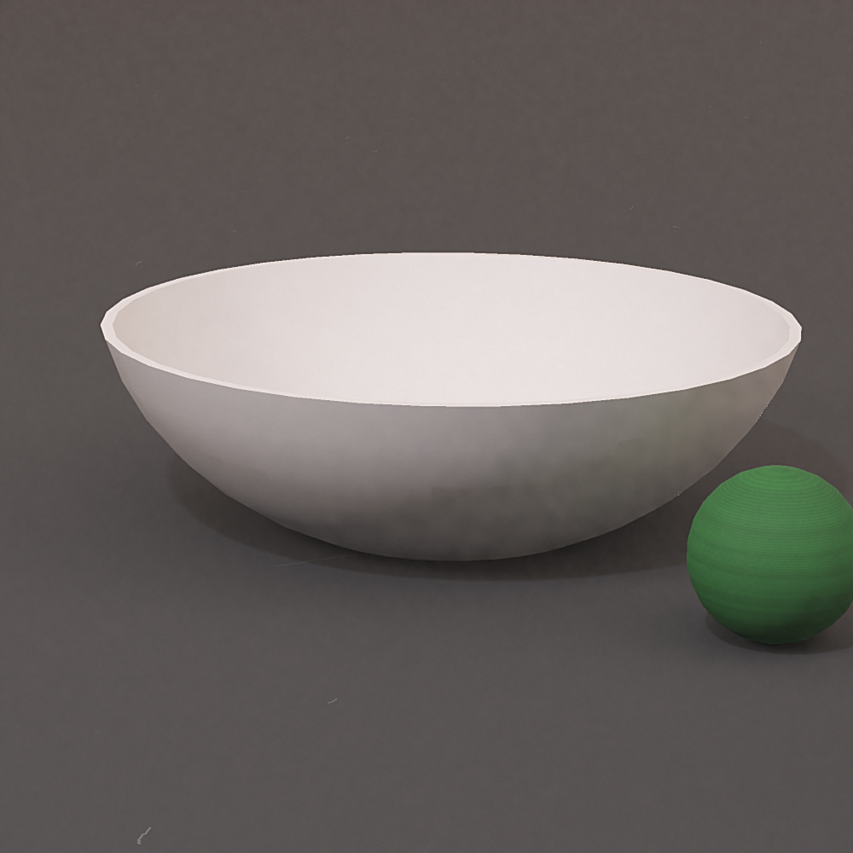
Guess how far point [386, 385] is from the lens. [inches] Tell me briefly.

29.0 in or so.

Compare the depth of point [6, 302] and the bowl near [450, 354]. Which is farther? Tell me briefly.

That's point [6, 302].

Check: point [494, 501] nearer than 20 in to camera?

no

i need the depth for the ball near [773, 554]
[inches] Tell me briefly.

The depth is 22.1 in.

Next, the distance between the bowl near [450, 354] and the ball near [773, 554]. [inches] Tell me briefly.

Roughly 8.0 in.

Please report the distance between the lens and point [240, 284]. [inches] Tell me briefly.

Its depth is about 28.6 in.

